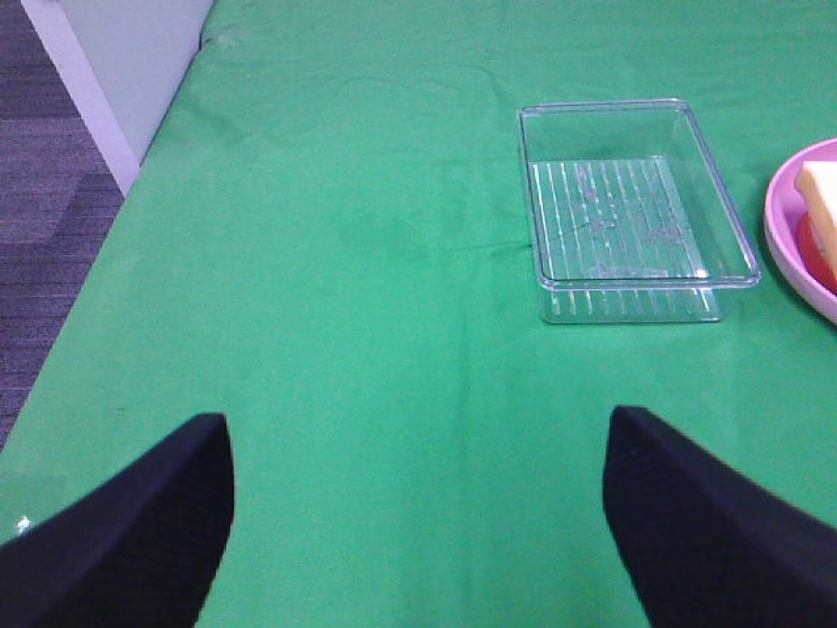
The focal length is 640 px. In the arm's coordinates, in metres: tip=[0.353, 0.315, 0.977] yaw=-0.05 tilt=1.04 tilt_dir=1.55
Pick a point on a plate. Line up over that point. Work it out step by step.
Plate: pixel (785, 255)
Spot straight below the gripper: below the image
Error right in the image ≈ 0.238 m
Error up in the image ≈ 0.233 m
Image right, in the arm's axes = (cos(yaw), sin(yaw)) = (cos(-0.05), sin(-0.05)) = (0.999, -0.050)
Image up, in the arm's axes = (-sin(yaw), cos(yaw)) = (0.050, 0.999)
Move = error right * image right + error up * image up = 0.238 * (0.999, -0.050) + 0.233 * (0.050, 0.999) = (0.249, 0.221) m
Goal = tip + move = (0.353, 0.315) + (0.249, 0.221) = (0.602, 0.536) m
Distance to move = sqrt(0.249^2 + 0.221^2) = 0.333 m
Already lined up (within 0.02 m)? 0.333 >= 0.02, so no
